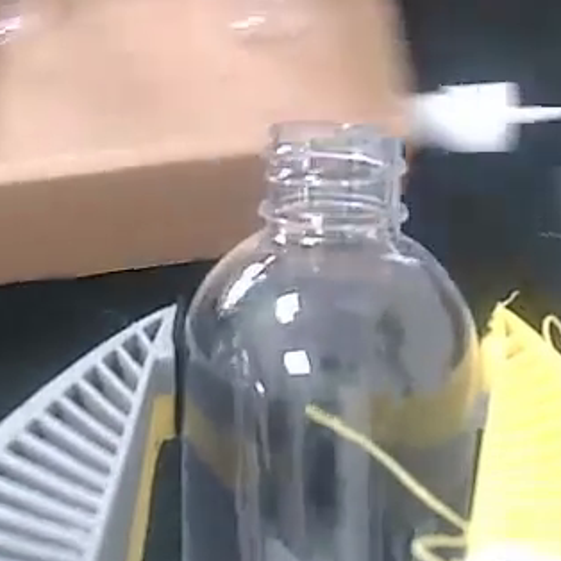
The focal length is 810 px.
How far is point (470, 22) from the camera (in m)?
0.333
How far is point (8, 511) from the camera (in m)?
0.087
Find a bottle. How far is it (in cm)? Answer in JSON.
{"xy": [331, 313], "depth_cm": 10.3}
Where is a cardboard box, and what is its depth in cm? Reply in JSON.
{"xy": [113, 192], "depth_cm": 21.5}
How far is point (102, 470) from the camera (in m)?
0.095
